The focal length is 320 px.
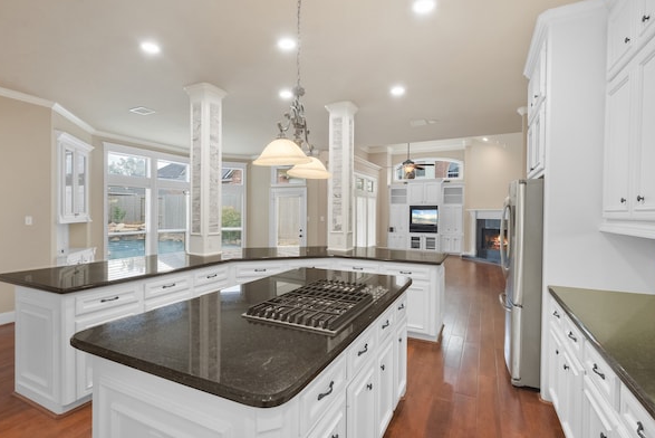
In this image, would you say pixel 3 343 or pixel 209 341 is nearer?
pixel 209 341

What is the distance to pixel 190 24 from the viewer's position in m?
2.48

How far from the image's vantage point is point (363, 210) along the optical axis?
367 inches

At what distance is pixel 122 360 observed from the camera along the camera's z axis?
114 cm

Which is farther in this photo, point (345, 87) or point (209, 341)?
point (345, 87)

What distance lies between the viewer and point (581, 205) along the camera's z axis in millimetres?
2300

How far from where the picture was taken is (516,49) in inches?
112

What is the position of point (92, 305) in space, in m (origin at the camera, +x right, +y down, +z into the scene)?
(-1.69, 0.62, 2.32)

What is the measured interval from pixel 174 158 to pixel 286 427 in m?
7.37

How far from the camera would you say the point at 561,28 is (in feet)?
7.54

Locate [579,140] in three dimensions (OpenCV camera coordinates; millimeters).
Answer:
(1776, -555, 2282)

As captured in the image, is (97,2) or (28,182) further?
(28,182)

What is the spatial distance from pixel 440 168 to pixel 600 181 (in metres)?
8.61

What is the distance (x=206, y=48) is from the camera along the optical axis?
286 cm

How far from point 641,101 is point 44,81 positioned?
207 inches

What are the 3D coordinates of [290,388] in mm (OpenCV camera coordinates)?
(-107, 490, 949)

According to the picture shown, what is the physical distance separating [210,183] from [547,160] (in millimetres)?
3283

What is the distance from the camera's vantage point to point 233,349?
1.21m

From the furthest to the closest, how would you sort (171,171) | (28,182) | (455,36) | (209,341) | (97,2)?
(171,171), (28,182), (455,36), (97,2), (209,341)

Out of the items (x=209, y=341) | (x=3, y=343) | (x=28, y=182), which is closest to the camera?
(x=209, y=341)

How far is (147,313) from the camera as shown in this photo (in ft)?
5.23

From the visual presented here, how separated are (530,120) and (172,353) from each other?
11.4ft

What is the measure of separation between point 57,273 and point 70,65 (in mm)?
2092
